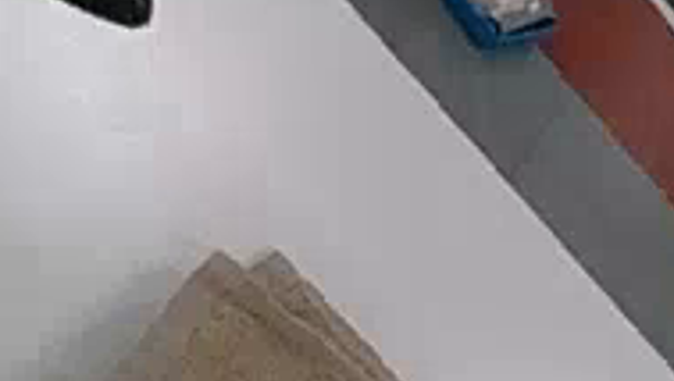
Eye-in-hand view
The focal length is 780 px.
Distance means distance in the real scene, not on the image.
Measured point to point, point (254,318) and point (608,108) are 2.073 meters apart.
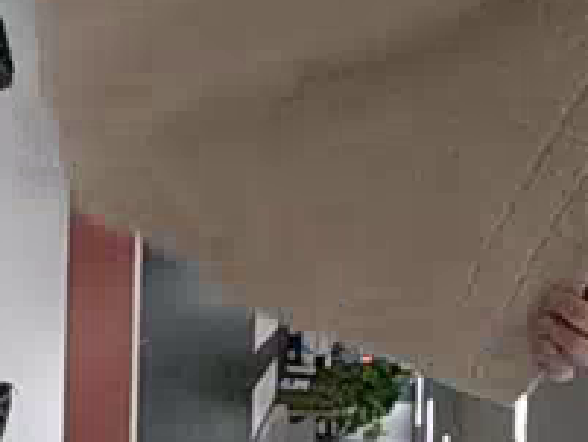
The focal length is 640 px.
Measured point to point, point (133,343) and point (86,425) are 0.570 meters apart.
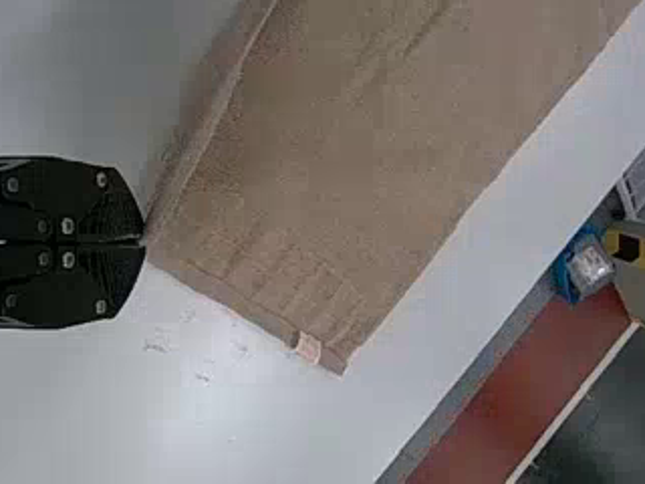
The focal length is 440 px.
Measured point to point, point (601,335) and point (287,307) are 2.772 meters apart.
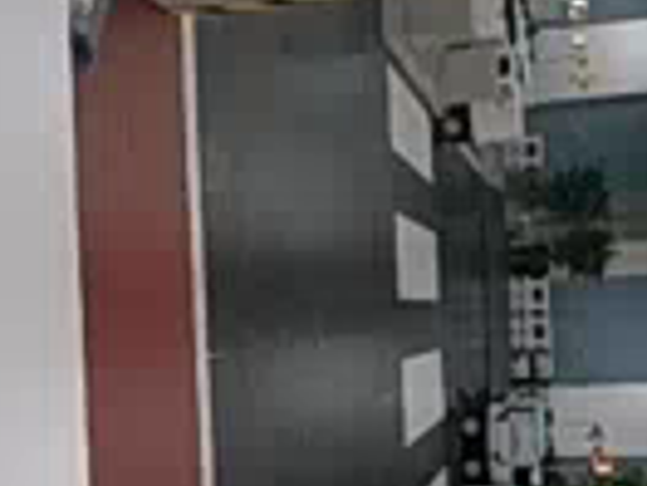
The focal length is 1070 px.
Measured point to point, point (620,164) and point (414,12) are 2.748 meters apart.
